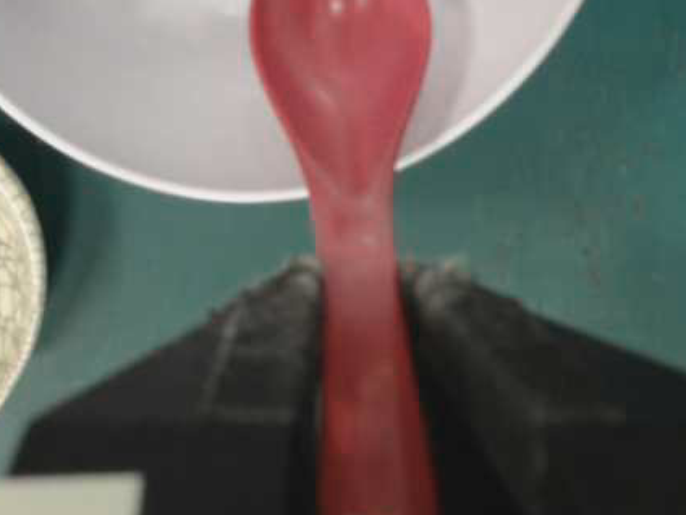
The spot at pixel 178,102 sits 242 millimeters from the camera.
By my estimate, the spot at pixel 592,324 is 308 millimeters from the camera.
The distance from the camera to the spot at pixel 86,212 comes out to 293 millimeters.
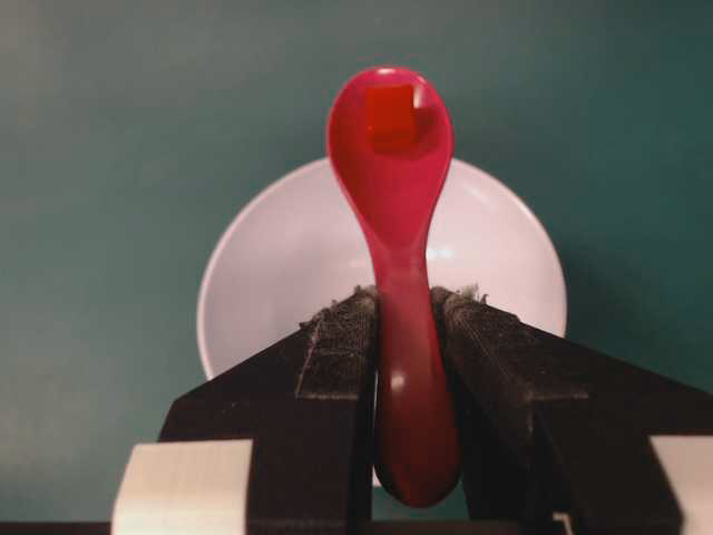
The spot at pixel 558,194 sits 389 millimeters from the camera.
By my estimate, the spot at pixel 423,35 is 452 millimeters from the camera.
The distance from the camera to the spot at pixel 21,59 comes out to 478 millimeters.
